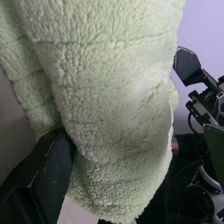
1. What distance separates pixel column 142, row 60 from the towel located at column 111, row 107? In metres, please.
0.022 metres
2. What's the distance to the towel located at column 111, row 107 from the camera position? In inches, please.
2.8 inches
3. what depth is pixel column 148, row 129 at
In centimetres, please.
8.0 centimetres
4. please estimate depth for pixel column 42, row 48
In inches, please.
2.6 inches
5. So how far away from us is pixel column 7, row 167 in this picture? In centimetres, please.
7.9 centimetres
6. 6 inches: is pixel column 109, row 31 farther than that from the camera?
no
